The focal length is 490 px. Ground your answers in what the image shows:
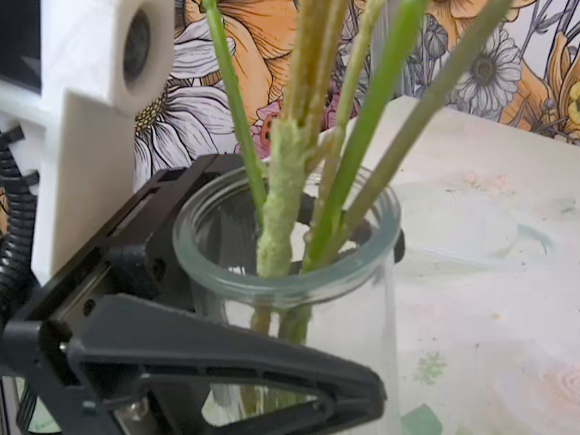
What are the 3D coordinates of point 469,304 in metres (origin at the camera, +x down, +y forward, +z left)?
(0.078, 0.442, -0.165)

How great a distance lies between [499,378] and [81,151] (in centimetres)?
35.1

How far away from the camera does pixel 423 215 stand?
569mm

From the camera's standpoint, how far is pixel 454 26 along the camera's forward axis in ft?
2.56

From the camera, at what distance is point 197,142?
0.77 metres

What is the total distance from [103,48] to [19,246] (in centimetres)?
7.6

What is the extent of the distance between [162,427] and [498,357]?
0.33 metres

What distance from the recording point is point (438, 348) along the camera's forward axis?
40.7 centimetres

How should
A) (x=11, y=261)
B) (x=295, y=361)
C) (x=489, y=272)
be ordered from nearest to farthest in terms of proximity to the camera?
(x=295, y=361), (x=11, y=261), (x=489, y=272)

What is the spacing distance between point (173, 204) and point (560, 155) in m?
0.61

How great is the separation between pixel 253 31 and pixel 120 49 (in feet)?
2.23

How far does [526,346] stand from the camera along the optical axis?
1.293 feet

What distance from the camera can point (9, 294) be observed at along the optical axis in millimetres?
160

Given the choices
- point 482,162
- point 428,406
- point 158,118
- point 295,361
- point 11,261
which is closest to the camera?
point 295,361

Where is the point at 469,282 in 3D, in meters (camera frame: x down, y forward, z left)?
(0.062, 0.465, -0.173)

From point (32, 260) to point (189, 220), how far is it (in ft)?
0.16

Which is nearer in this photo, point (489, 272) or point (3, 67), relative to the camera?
point (3, 67)

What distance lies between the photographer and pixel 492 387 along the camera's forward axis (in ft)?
1.21

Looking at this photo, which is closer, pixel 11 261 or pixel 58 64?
pixel 58 64

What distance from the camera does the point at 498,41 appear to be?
724 mm

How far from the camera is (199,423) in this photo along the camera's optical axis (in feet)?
0.48

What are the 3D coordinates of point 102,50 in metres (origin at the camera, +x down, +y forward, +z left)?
(-0.037, 0.121, 0.046)

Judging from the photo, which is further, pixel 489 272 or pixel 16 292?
pixel 489 272
